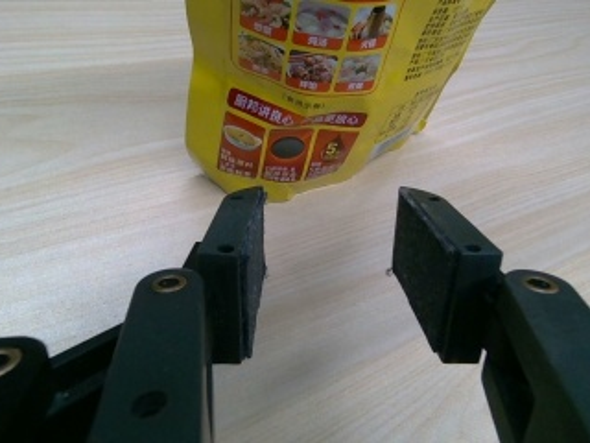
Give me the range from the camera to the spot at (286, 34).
0.115 m
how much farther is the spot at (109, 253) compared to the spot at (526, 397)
0.086 m
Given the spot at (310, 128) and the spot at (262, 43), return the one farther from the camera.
The spot at (310, 128)
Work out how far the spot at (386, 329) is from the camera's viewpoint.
0.154 m
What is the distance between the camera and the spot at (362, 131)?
0.154 m
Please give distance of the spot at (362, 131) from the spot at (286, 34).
0.052 m
